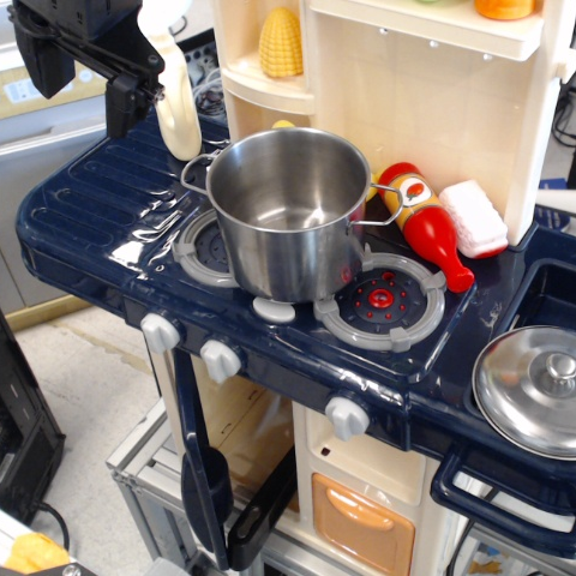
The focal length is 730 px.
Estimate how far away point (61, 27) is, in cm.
38.8
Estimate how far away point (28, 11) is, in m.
0.403
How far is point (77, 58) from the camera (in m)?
0.413
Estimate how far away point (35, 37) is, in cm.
40.8
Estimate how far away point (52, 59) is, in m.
0.432
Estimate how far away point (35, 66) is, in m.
0.424
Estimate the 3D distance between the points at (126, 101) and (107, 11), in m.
0.047
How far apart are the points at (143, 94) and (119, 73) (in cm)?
1.6
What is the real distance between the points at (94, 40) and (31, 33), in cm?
4.4
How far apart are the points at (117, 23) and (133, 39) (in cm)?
1.4
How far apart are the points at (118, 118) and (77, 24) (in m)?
0.057
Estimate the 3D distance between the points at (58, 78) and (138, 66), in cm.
9.1
